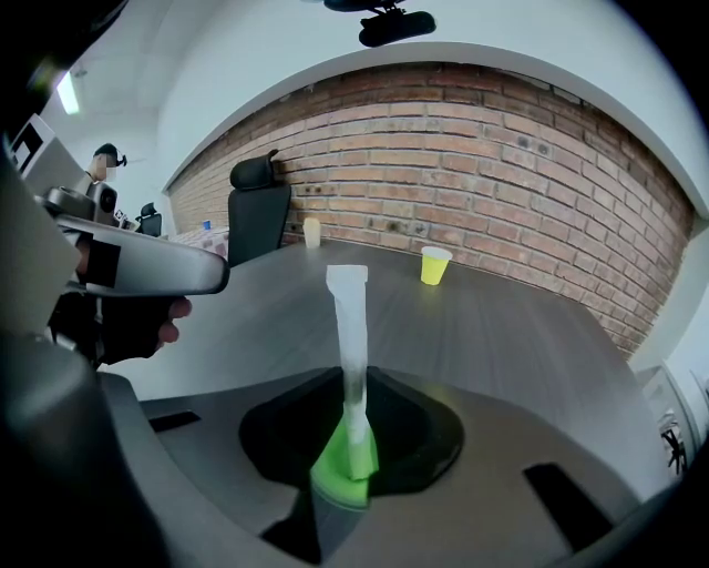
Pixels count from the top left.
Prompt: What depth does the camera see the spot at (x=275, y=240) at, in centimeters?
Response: 62.0 centimeters

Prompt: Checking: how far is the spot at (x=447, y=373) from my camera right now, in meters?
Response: 0.185 meters

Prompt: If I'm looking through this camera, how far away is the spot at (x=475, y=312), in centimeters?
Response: 29.0 centimeters

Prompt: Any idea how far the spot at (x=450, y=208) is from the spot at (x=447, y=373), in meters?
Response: 0.469 meters

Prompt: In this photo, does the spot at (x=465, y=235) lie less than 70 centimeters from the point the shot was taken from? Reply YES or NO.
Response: YES

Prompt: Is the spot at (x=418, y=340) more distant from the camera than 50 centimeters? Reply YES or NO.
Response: NO

